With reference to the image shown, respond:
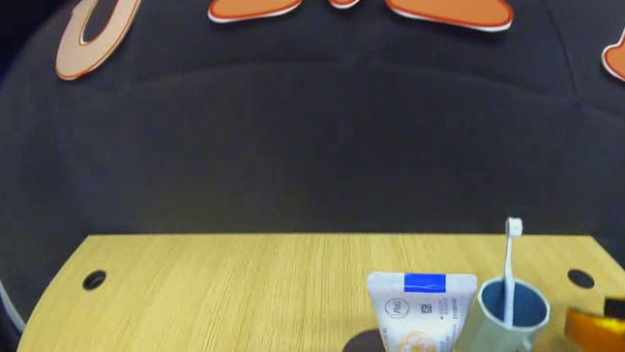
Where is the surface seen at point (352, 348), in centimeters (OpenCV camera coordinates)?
(3.5, 22.1, 30.1)

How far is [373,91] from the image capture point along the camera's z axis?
0.399 metres

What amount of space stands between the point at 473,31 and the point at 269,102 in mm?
288

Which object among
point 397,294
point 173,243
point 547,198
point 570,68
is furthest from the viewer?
point 173,243

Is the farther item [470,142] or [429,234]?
[429,234]

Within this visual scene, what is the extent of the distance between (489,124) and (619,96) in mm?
248

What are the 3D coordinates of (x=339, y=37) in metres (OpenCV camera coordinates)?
(0.017, -0.207, 0.370)

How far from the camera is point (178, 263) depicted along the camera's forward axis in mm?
497

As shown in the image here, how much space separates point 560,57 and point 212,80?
487mm

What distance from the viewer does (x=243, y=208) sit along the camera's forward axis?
1.751ft

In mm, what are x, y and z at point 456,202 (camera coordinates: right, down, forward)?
(234, 44, 468)

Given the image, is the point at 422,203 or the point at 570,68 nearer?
the point at 570,68

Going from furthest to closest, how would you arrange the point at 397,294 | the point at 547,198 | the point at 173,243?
the point at 173,243 → the point at 547,198 → the point at 397,294

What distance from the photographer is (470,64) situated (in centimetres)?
35.3

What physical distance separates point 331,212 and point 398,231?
0.411 ft

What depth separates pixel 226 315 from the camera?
1.220ft

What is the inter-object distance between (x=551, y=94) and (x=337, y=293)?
45.8 centimetres

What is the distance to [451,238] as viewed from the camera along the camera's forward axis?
49.9 cm

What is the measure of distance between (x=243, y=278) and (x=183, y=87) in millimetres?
344

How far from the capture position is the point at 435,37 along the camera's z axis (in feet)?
1.134

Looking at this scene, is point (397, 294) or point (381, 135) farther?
point (381, 135)

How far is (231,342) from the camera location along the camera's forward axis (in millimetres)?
324

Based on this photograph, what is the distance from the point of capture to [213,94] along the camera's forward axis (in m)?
0.434
